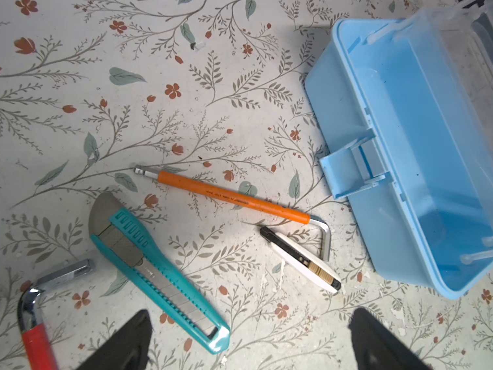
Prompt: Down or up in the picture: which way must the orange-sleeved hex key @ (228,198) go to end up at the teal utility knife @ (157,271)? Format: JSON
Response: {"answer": "down"}

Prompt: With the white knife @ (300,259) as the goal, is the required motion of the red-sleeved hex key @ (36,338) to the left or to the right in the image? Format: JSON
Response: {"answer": "right"}

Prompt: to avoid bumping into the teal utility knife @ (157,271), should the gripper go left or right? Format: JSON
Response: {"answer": "right"}

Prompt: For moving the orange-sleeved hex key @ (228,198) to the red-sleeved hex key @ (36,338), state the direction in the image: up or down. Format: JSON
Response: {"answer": "down"}

